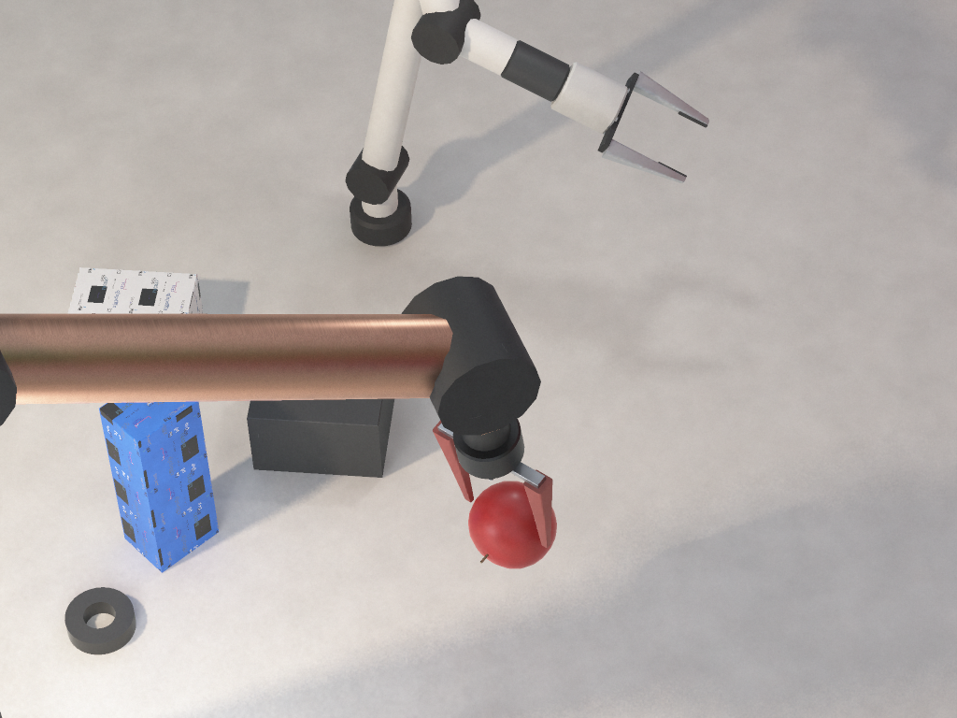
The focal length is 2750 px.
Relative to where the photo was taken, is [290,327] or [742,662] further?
[742,662]

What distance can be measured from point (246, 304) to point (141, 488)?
1.272ft

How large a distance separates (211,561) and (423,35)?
571 millimetres

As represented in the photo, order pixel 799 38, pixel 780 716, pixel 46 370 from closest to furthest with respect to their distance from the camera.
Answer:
pixel 46 370, pixel 780 716, pixel 799 38

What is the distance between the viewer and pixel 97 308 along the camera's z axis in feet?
9.55

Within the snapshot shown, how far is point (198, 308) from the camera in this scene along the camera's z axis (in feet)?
9.71

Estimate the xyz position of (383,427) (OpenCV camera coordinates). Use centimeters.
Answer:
(-9.8, 7.1, 283.3)

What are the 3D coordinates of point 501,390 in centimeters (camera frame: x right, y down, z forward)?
(1.9, 2.6, 231.9)

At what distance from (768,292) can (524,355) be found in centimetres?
75.1

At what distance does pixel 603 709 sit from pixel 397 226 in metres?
0.66

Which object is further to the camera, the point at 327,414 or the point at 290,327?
the point at 327,414

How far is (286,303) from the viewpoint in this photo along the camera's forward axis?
3013mm

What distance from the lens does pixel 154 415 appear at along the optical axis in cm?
264.0

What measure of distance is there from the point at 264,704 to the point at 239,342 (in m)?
0.56

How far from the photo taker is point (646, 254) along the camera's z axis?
3048mm

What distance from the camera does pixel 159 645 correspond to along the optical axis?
271.8 centimetres

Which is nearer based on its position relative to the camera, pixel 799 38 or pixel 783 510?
pixel 783 510

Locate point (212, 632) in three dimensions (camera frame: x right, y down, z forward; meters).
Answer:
(-0.264, 0.271, 2.727)

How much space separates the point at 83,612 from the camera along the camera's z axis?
8.933 feet

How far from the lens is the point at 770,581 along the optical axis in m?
2.75

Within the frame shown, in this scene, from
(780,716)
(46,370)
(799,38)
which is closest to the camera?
(46,370)

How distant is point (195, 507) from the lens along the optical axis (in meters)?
2.75

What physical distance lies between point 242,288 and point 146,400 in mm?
822
